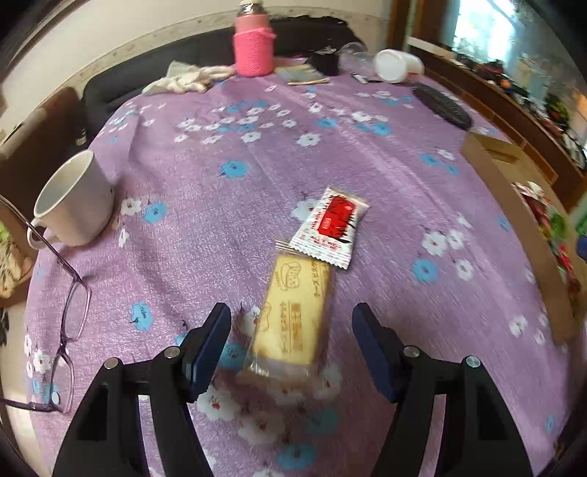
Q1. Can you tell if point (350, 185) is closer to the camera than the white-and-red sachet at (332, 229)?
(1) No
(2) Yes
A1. 1

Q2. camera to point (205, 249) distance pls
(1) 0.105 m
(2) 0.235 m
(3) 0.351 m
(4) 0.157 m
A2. 4

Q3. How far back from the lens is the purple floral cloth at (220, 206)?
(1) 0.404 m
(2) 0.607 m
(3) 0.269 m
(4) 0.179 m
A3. 4

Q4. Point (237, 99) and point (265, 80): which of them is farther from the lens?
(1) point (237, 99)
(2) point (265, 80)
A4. 2

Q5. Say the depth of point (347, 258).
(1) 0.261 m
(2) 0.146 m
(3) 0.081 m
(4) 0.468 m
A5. 2

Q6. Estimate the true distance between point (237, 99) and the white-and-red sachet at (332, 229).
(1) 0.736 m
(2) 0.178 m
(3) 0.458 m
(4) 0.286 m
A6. 4

